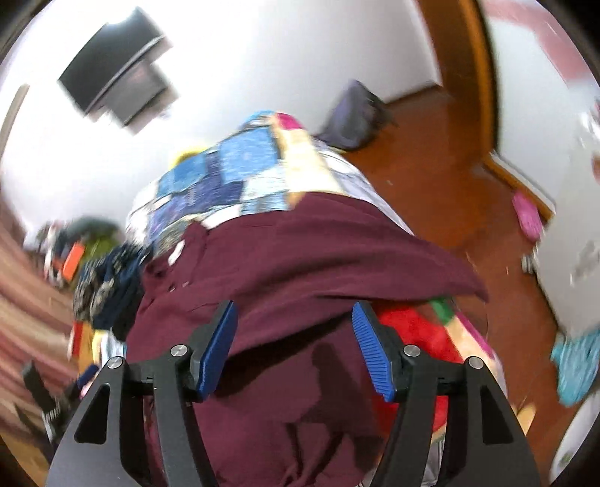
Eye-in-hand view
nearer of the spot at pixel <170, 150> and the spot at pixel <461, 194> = The spot at pixel <461, 194>.
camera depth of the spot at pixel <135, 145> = 118.4 centimeters.
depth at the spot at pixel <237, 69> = 106.3 centimeters.
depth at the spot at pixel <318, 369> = 18.2 centimeters.
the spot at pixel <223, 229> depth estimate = 37.2 centimeters.
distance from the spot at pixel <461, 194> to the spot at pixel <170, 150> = 170.1 centimeters.
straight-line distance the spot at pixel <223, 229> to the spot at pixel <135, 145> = 140.7 centimeters.
